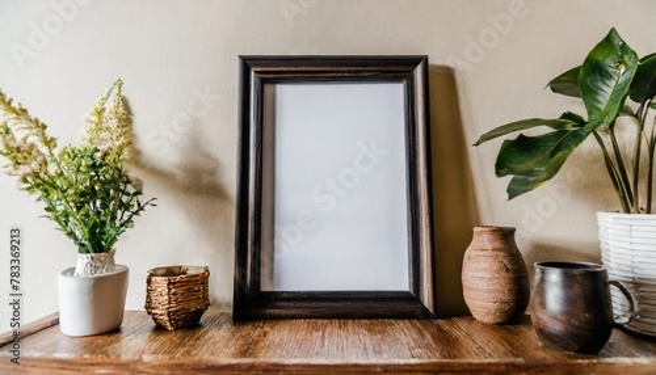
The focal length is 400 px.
How far is the terracotta vase @ (495, 276) located from the dark ceramic mug @ (575, 306)? In centimetres, please. Number only.
=> 10.1
Along the viewing direction, how far away is the terracotta vase @ (495, 276)? In centimetres, please. Number only.
=> 51.2
Could you estimate how far the dark ceramic mug @ (575, 306) is from the camera? In centimetres, please. Number only.
=> 42.5
How far apart, point to point, are the dark wooden picture frame @ (265, 177) and the small woven wicker basket @ (177, 295)? In centimetres, please. Number only.
=> 19.7
Compared with the small woven wicker basket @ (177, 295), is the dark wooden picture frame @ (265, 177) farther from the camera?
=> yes
Is the white ceramic pot @ (92, 302) nearer the camera than the surface at (587, 4), or is it the reverse?
=> white ceramic pot @ (92, 302)
From where this photo was taken, how far away is the surface at (102, 1)? In centimetres, please. Number only.
=> 63.0
